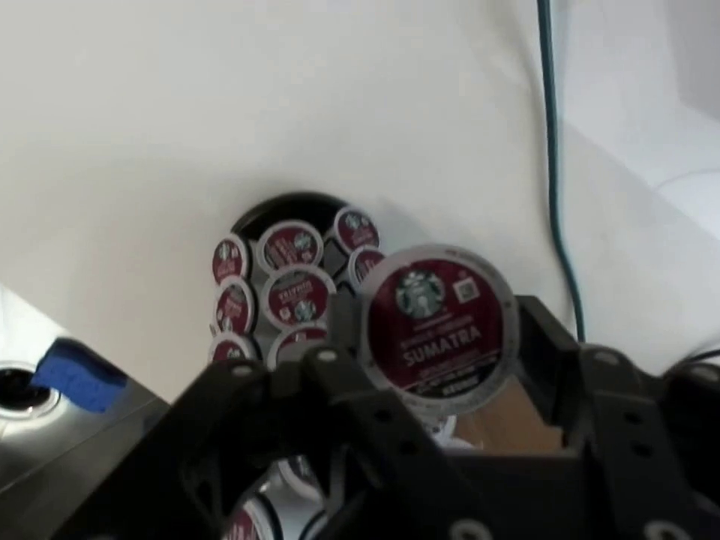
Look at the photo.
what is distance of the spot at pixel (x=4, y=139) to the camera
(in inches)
approximately 16.0in
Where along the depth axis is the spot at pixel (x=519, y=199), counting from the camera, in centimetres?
approximately 54.4cm
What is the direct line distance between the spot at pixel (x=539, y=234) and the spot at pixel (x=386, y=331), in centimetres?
approximately 46.0cm
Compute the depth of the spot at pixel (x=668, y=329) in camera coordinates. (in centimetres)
approximately 71.7cm
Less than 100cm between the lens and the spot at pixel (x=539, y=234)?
yes
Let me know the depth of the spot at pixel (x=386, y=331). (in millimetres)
approximately 154mm
